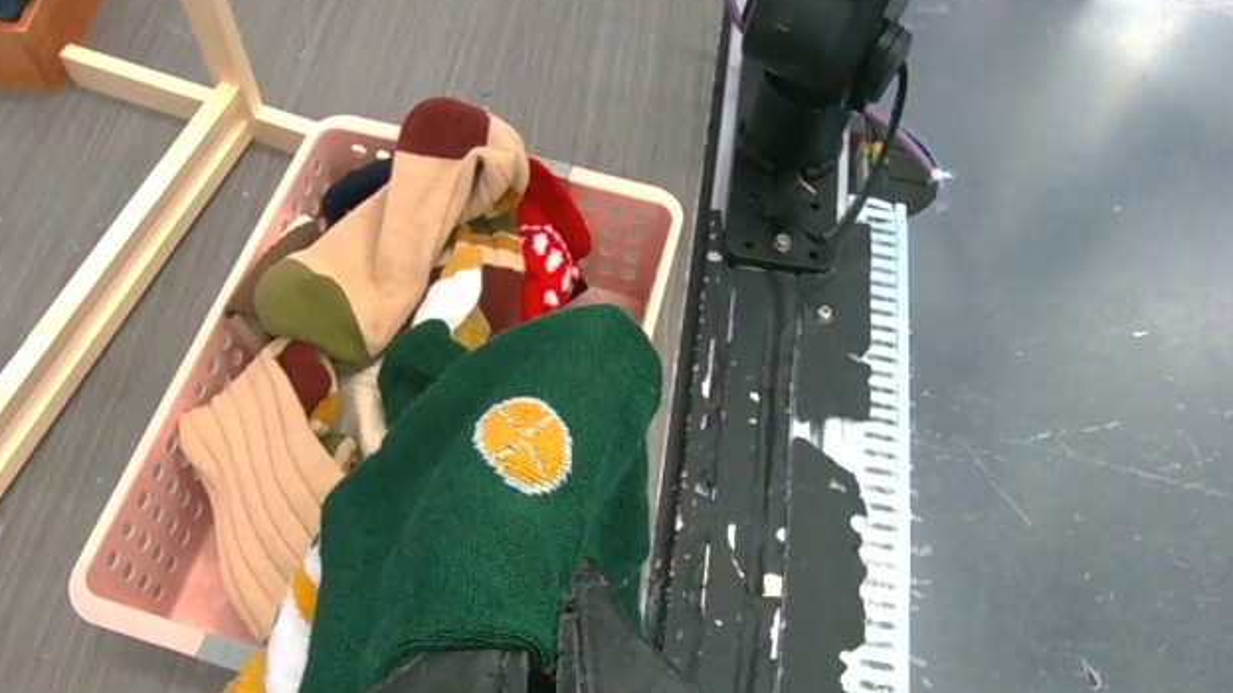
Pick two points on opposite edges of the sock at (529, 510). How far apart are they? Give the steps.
True span ~ 5.7 cm
Opposite edges: (330, 495), (648, 519)
Apparent span = sqrt((648 - 330)**2 + (519 - 495)**2) = 319 px
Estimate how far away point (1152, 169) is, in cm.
58.6
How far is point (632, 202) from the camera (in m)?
0.45
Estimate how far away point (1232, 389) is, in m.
0.51
